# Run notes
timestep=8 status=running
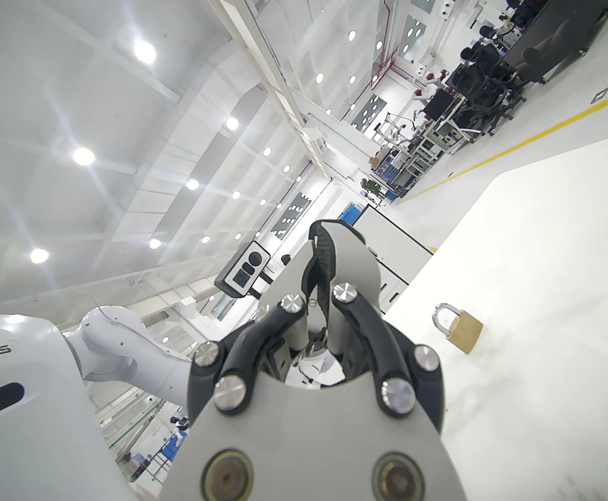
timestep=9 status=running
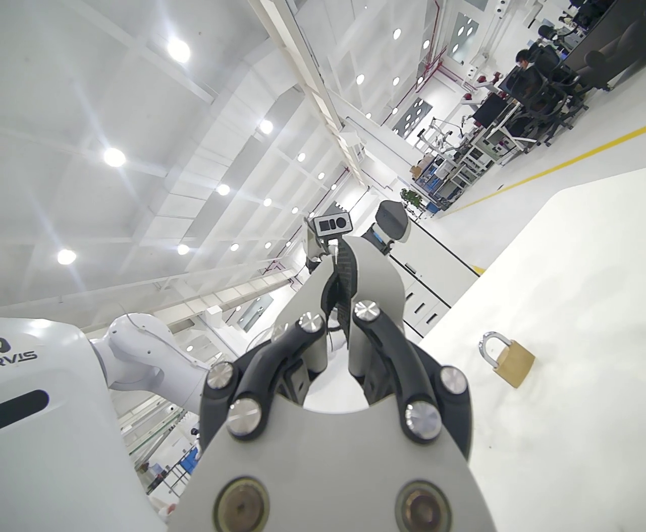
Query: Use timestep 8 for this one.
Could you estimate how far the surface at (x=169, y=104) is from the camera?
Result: Looks like 2.74 metres.
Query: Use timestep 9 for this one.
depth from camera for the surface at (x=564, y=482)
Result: About 0.15 metres from the camera.
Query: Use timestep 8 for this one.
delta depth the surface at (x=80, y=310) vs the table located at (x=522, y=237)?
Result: It's 3.03 metres farther away.
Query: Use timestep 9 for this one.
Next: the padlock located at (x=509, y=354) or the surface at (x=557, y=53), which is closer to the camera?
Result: The padlock located at (x=509, y=354).
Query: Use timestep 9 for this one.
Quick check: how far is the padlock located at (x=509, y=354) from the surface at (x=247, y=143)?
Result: Straight line: 4.32 metres.
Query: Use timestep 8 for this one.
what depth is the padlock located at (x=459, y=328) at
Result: It's 0.28 metres away.
